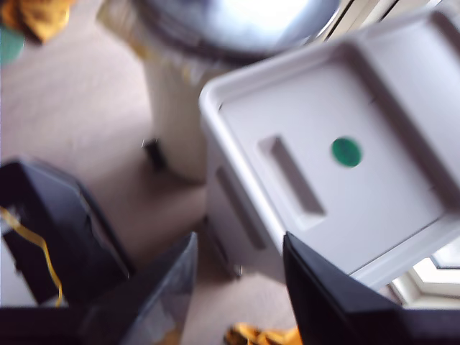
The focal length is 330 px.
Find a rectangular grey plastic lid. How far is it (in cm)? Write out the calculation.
Pixel: (379, 88)
Edge pixels: (322, 44), (391, 252)
Apparent span = sqrt((391 - 322)^2 + (252 - 44)^2) = 219 px
Real span: about 25.3 cm
Depth = focal length * real span / apparent span = 330 * 25.3 / 219 = 38.1 cm
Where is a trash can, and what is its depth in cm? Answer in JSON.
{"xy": [187, 42], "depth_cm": 40.4}
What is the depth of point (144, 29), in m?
0.415
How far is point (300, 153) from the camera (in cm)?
37.1
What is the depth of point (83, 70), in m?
1.032
